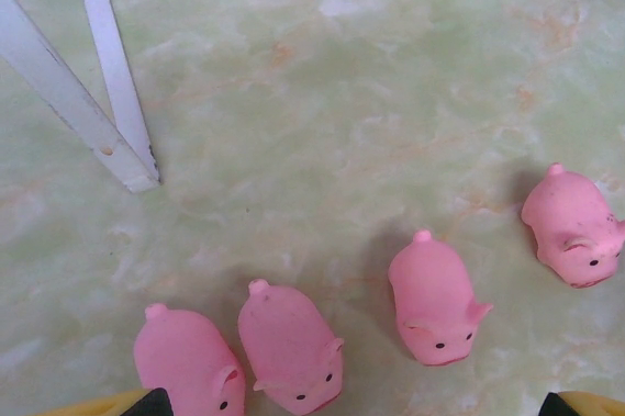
1. If the pink pig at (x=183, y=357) were moved across to the opposite side of the gripper, which way would it go in the image, right or left?
right
2. In the camera image, does the pink pig fail to be on the gripper's right?
yes
